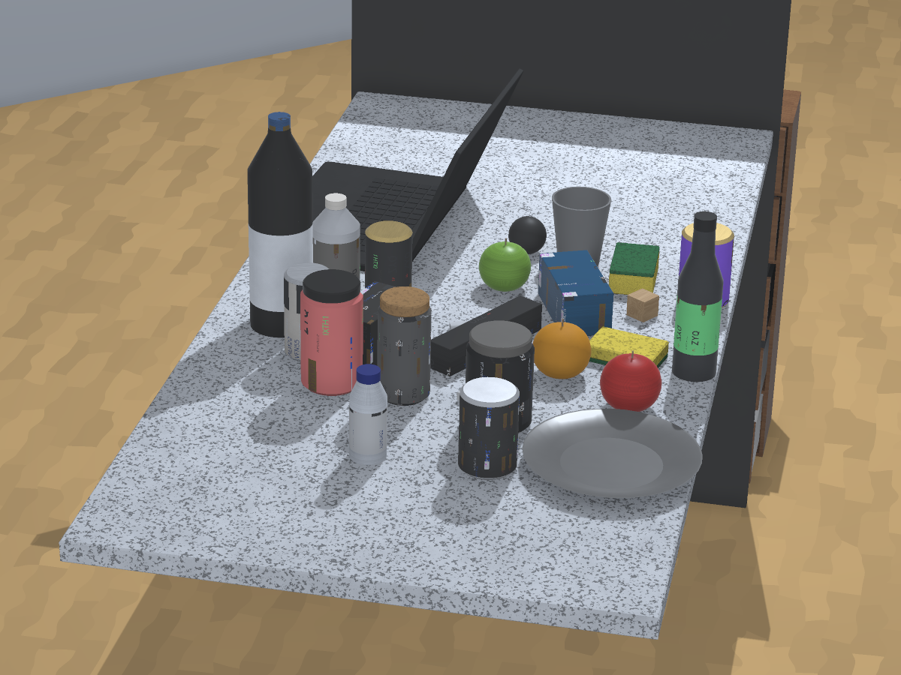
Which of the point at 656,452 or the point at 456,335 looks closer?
the point at 656,452

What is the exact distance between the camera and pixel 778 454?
4.58 meters

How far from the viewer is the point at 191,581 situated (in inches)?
163.48

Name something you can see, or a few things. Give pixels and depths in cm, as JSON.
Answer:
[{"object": "sponge", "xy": [634, 268], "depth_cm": 349.8}]

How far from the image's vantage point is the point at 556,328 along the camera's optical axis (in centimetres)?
324.4

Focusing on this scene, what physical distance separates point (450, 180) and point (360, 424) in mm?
574

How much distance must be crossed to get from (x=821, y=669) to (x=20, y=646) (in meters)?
1.30

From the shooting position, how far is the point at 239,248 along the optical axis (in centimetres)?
534.4

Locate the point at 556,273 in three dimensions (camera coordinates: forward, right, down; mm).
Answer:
(3415, 149, -90)

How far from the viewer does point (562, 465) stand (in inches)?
120.41

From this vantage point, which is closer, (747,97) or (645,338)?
(645,338)

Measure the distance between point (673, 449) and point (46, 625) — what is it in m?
1.38

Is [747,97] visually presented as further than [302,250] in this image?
Yes

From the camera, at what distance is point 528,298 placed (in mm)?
3394

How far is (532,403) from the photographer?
10.527 feet

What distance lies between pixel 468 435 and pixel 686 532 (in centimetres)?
139.4

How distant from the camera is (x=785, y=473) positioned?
4.52 metres

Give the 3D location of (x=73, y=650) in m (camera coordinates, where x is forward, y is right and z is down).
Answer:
(3.963, -0.612, 0.509)
